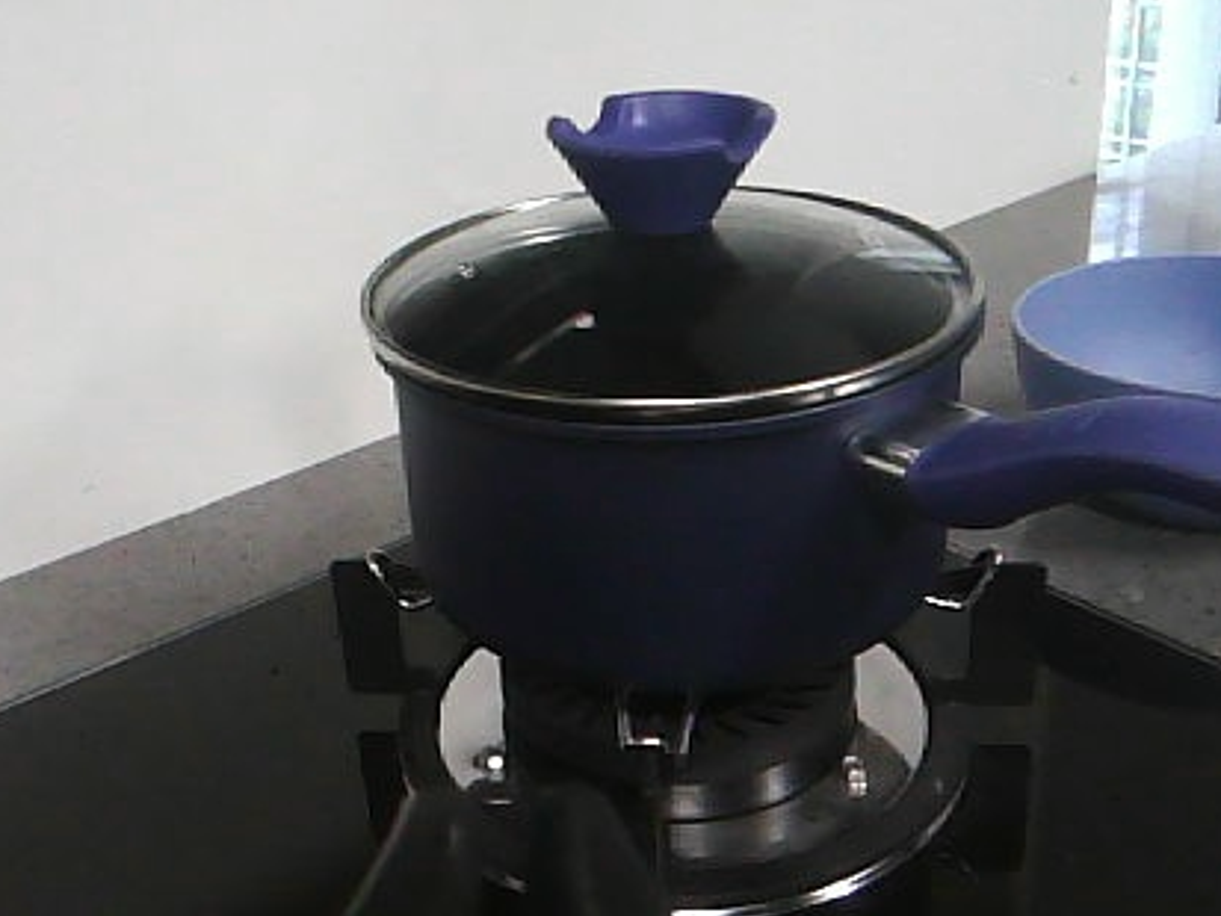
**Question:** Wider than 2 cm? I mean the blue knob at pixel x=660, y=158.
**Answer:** yes

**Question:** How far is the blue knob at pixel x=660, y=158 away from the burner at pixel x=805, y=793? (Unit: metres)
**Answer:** Around 0.183 m, point to point.

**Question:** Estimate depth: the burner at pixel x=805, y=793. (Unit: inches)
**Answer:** That's 16.3 in.

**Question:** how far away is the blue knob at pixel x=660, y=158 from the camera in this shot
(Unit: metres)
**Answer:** I'd estimate 0.362 m.

